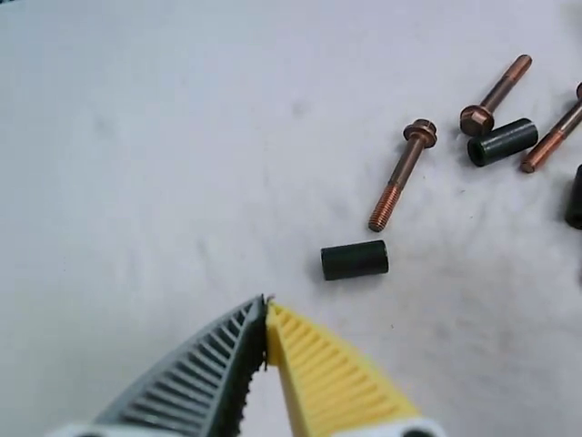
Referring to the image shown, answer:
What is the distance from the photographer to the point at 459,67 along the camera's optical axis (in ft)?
0.897

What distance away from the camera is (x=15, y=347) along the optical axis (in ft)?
0.766

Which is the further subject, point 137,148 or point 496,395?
point 137,148

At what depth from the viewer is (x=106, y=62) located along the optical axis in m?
0.335

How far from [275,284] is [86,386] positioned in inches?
4.43

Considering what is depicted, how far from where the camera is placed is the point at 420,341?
0.201 meters

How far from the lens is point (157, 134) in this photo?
290 mm

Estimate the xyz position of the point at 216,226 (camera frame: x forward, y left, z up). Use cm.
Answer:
(24.8, 4.6, -0.4)

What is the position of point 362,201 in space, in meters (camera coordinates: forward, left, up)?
(0.240, -0.041, 0.010)

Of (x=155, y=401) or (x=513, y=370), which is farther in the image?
(x=513, y=370)

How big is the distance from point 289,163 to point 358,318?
10.6 centimetres

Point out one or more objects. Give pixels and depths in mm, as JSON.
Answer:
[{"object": "bolt", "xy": [402, 176], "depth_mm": 233}, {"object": "lone sleeve", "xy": [355, 259], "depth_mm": 210}]

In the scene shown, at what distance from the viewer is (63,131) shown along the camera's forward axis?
1.003ft

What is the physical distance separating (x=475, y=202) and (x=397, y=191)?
0.140ft

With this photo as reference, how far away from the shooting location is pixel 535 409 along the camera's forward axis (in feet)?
0.594

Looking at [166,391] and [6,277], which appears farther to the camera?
[6,277]

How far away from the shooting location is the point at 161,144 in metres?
0.285

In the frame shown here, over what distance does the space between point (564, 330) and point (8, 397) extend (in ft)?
0.940
